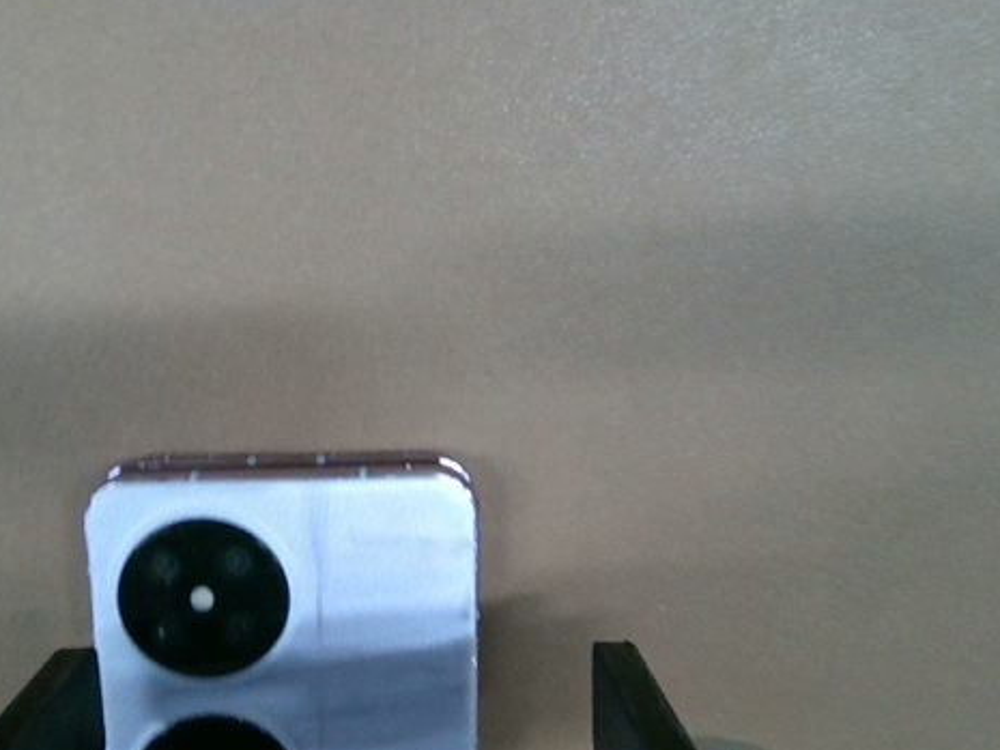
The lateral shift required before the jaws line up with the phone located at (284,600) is 1 centimetre left.
